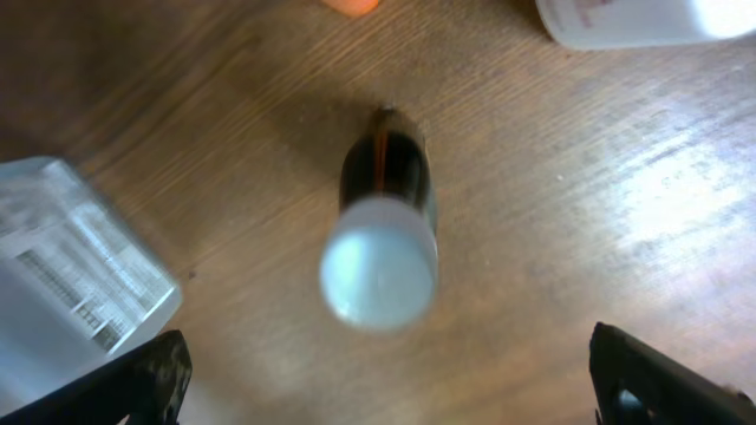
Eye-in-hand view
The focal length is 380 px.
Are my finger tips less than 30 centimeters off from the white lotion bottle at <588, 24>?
yes
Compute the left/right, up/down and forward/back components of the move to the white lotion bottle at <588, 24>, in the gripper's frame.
right: 7.2 centimeters, up: 7.5 centimeters, forward: 7.1 centimeters
